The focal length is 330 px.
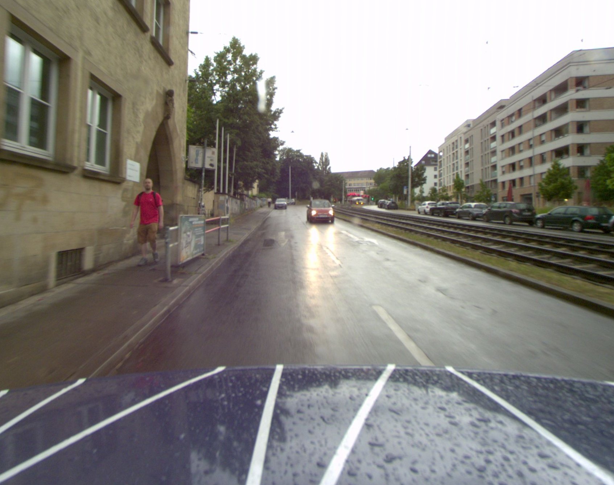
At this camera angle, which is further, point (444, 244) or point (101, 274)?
point (444, 244)

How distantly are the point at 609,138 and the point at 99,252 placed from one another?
57160 millimetres

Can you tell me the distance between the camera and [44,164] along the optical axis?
466 centimetres

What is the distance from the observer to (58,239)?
4.85m

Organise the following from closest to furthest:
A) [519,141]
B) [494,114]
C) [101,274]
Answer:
1. [101,274]
2. [519,141]
3. [494,114]

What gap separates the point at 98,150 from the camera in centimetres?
635

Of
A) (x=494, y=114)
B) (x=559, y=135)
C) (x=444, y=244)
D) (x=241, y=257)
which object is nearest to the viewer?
(x=241, y=257)

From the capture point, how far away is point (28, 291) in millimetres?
4349

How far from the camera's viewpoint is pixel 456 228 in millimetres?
18587

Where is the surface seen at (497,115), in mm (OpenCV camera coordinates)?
(36424, -24688, 64214)

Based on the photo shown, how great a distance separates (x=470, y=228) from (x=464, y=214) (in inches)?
442

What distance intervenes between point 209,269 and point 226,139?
19.2 metres

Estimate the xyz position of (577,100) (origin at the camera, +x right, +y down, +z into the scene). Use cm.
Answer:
(3423, -1833, 4312)

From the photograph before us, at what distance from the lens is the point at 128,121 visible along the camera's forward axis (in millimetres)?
6770

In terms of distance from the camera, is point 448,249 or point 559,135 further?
point 559,135

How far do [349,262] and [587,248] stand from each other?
30.9 ft

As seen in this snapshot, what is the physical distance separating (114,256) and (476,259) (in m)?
8.58

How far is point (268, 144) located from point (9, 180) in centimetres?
2955

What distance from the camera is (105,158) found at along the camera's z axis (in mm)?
6337

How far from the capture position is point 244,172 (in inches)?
1027

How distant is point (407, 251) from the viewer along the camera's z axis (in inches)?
409

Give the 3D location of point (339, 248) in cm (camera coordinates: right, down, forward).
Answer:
(99, 15, 1089)

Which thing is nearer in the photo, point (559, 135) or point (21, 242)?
point (21, 242)
